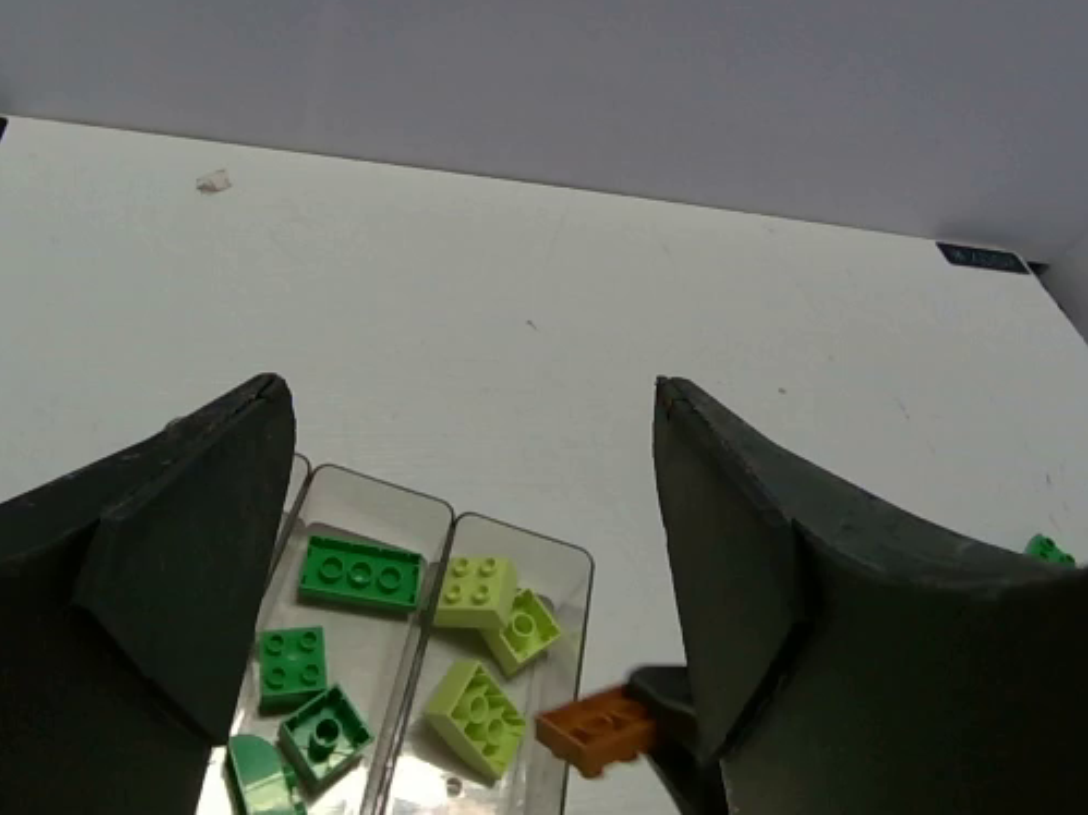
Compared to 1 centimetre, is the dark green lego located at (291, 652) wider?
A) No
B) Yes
B) Yes
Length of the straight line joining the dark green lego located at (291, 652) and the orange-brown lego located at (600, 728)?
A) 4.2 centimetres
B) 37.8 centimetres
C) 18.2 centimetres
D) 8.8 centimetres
C) 18.2 centimetres
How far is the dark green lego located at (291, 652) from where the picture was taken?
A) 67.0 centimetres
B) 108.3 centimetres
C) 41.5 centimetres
C) 41.5 centimetres
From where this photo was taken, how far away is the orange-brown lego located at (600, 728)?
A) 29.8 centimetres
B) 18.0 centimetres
A) 29.8 centimetres
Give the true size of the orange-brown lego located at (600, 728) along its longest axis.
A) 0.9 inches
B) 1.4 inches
B) 1.4 inches
